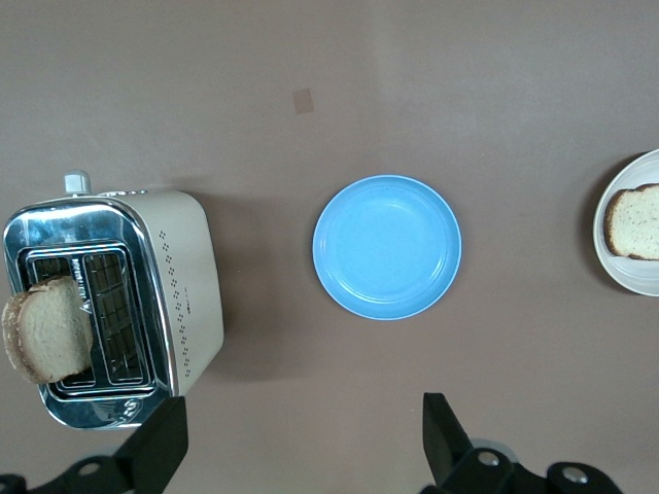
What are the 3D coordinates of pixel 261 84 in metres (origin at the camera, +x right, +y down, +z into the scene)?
(-0.094, -0.220, 0.524)

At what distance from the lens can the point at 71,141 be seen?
1.800 feet

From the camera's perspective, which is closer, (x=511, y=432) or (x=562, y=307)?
(x=562, y=307)

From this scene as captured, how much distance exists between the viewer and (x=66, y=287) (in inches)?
15.84

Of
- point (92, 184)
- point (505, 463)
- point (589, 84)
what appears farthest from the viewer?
point (92, 184)

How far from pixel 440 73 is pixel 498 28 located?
89 millimetres

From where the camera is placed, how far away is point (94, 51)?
1.724 feet

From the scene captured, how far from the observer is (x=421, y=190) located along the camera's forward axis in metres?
0.52

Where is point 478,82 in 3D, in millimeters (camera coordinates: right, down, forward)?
(188, -218, 512)

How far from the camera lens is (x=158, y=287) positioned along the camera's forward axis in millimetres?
398

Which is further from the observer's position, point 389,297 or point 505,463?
point 389,297

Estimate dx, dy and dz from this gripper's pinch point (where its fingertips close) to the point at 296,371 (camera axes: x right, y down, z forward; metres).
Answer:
(-0.045, 0.117, 0.433)

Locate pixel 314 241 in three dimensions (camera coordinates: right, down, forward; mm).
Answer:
(-24, -13, 536)

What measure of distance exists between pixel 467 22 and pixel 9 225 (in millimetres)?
566

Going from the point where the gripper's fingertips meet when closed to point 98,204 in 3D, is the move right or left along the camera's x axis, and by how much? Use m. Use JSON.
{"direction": "left", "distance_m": 0.214}

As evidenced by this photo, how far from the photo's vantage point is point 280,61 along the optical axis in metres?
0.52

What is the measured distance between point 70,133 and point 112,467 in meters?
0.58

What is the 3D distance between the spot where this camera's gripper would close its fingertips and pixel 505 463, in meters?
0.08

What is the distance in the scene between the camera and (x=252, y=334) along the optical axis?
1.934 feet

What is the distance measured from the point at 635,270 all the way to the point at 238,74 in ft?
1.95

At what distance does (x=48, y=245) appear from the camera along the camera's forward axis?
15.28 inches

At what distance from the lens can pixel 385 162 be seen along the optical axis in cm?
53.5

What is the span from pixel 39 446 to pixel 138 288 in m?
0.47

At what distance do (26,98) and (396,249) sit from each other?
0.55m

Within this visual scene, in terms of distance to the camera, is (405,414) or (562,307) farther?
(405,414)

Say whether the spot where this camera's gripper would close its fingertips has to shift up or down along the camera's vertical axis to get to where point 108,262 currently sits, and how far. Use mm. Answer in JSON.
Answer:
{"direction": "up", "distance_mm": 50}

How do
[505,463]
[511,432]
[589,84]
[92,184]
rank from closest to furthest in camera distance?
[505,463], [589,84], [92,184], [511,432]
